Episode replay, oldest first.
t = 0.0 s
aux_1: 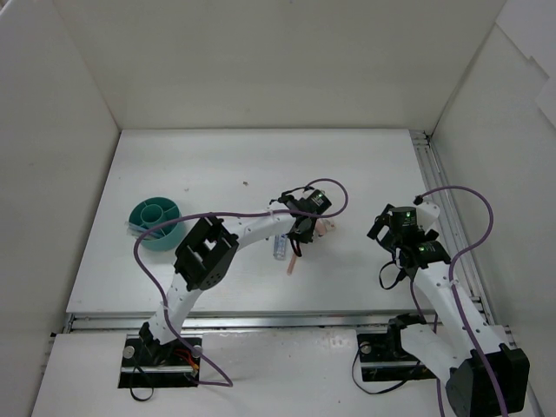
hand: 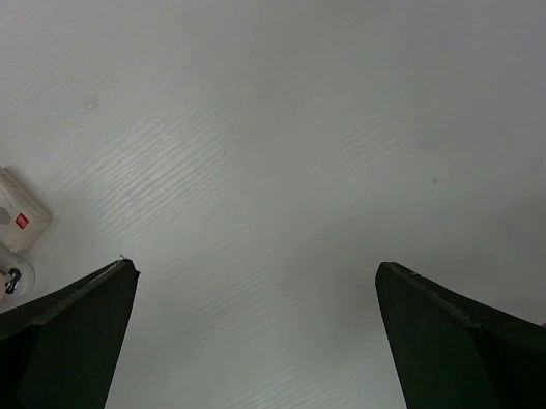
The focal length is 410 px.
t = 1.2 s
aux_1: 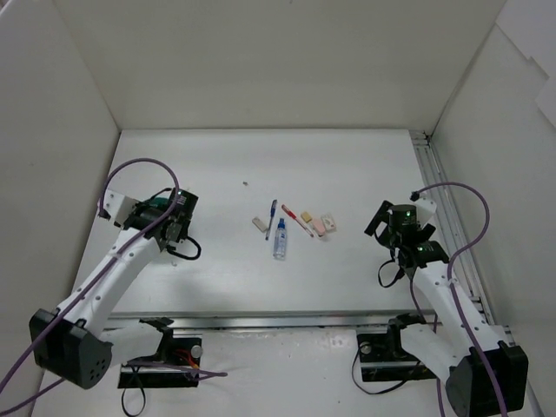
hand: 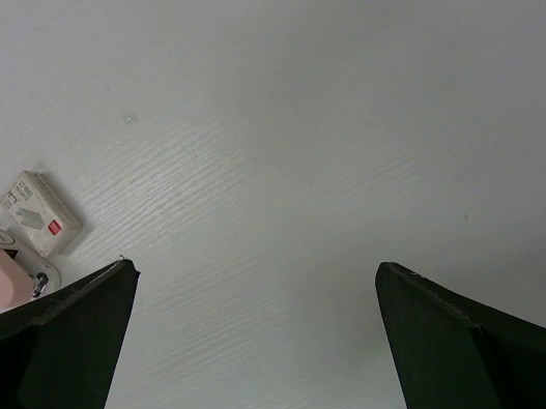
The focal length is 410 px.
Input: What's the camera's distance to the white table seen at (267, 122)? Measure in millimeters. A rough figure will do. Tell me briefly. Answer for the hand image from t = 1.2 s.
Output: 260 mm.
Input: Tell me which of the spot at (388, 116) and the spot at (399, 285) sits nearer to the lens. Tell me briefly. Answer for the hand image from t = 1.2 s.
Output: The spot at (399, 285) is in front.
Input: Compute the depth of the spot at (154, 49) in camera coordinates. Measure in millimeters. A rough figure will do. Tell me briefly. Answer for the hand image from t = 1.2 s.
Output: I'd say 272 mm.
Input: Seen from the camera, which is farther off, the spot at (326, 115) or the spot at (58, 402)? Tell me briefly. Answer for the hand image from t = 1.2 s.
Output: The farther one is the spot at (326, 115).
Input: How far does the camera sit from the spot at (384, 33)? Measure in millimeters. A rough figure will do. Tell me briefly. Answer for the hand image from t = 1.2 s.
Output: 250 mm, roughly.
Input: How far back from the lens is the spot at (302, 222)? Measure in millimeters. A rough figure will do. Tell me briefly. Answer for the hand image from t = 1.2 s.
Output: Approximately 255 mm.
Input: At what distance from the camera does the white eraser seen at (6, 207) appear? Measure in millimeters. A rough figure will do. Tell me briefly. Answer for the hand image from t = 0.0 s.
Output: Close to 258 mm.
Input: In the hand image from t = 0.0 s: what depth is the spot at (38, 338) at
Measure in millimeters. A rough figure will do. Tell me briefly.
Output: I'd estimate 83 mm.
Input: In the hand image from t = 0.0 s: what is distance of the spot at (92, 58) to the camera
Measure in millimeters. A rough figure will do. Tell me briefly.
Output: I'd say 264 mm.
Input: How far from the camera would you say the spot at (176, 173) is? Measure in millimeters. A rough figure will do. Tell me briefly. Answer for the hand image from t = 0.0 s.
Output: Its depth is about 259 mm.
